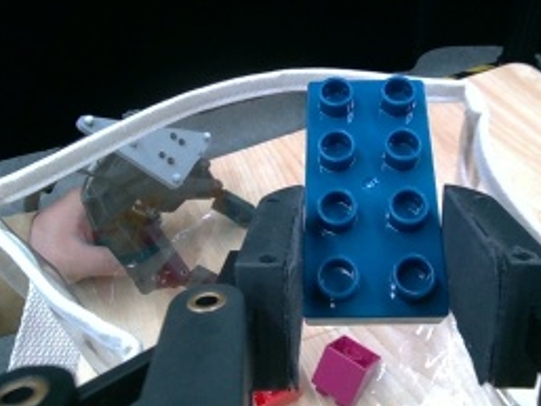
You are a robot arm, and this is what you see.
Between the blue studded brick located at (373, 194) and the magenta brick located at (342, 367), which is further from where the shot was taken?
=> magenta brick
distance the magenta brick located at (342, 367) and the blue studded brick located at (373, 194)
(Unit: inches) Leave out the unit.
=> 8.1
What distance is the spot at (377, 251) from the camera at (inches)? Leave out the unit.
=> 4.3
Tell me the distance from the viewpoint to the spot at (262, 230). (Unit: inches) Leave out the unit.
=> 3.2
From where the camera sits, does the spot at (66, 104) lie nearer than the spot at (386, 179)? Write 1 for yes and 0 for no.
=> 0
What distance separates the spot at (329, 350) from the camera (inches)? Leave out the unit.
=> 11.8
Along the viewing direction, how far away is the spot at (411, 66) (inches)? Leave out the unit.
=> 57.8
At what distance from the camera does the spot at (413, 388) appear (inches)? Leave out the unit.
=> 12.0
